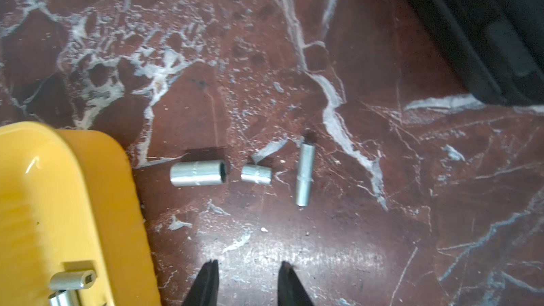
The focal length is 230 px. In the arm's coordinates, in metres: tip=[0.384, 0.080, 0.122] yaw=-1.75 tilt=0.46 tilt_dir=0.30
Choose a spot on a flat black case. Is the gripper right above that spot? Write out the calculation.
Flat black case: at (489, 13)
Going straight down, the gripper lands at: (273, 198)
Error right in the image ≈ 0.108 m
Error up in the image ≈ 0.109 m
Image right, in the arm's axes = (cos(yaw), sin(yaw)) = (cos(-1.75), sin(-1.75)) = (-0.178, -0.984)
Image up, in the arm's axes = (-sin(yaw), cos(yaw)) = (0.984, -0.178)
Move = error right * image right + error up * image up = 0.108 * (-0.178, -0.984) + 0.109 * (0.984, -0.178) = (0.088, -0.126) m
New position = tip + move = (0.384, 0.080) + (0.088, -0.126) = (0.472, -0.046) m
Length of the move = sqrt(0.088^2 + (-0.126)^2) = 0.154 m
Lined up (within 0.02 m)? 0.154 >= 0.02, so no
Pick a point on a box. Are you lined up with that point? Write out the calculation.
Box: at (13, 207)
Going straight down, the gripper lands at: (273, 198)
Error right in the image ≈ -0.276 m
Error up in the image ≈ -0.025 m
Image right, in the arm's axes = (cos(yaw), sin(yaw)) = (cos(-1.75), sin(-1.75)) = (-0.178, -0.984)
Image up, in the arm's axes = (-sin(yaw), cos(yaw)) = (0.984, -0.178)
Move = error right * image right + error up * image up = -0.276 * (-0.178, -0.984) + (-0.025) * (0.984, -0.178) = (0.025, 0.276) m
New position = tip + move = (0.384, 0.080) + (0.025, 0.276) = (0.409, 0.356) m
Length of the move = sqrt(0.025^2 + 0.276^2) = 0.277 m
Lined up (within 0.02 m)? 0.277 >= 0.02, so no
